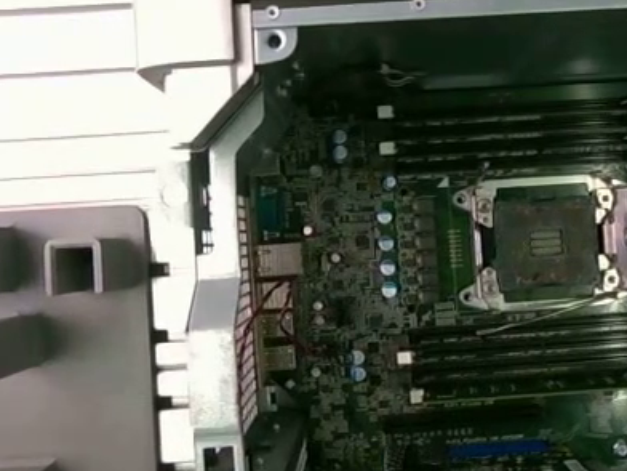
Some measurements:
Prompt: nearer the camera? the surface at x=37, y=80 or the surface at x=247, y=56
Response: Going with the surface at x=247, y=56.

Prompt: Please tell me the depth of the surface at x=527, y=34 as seen from the camera. Use mm.
Response: Somewhere near 243 millimetres.

Prompt: Looking at this photo, what's the depth of the surface at x=87, y=450 (mm)?
Response: About 388 millimetres.

Prompt: How far do you reckon the surface at x=87, y=450 is from the surface at x=37, y=80 (mm)?
Response: approx 223 millimetres

Prompt: Need depth of the surface at x=383, y=125 from the camera. Use mm.
Response: It's roughly 350 millimetres from the lens.

Prompt: What's the spatial distance between the surface at x=557, y=128 and the surface at x=527, y=34 (mm)?
Response: I'd say 123 millimetres.

Prompt: Work out how far the surface at x=266, y=338 is from the camera's viewpoint. Use mm.
Response: About 349 millimetres from the camera.

